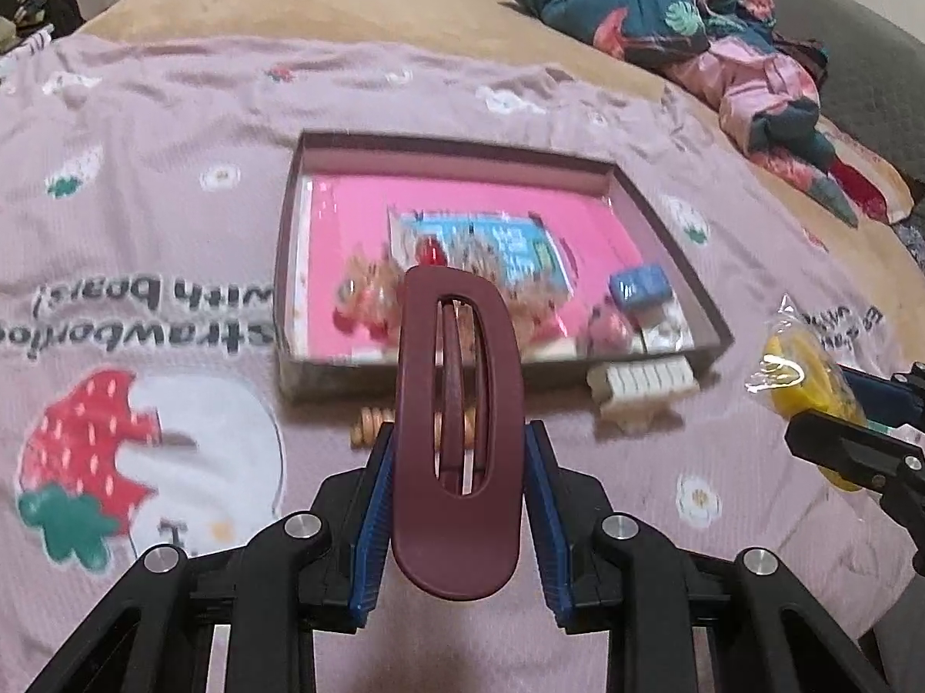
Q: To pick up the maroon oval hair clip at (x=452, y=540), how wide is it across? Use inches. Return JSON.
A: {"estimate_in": 1.2}
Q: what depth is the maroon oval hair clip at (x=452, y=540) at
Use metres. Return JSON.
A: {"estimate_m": 0.094}
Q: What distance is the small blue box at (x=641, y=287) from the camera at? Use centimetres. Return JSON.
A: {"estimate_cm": 32.8}
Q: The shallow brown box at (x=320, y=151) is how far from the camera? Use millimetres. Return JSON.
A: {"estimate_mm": 366}
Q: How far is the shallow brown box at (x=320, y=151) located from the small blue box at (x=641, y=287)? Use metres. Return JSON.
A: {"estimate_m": 0.277}
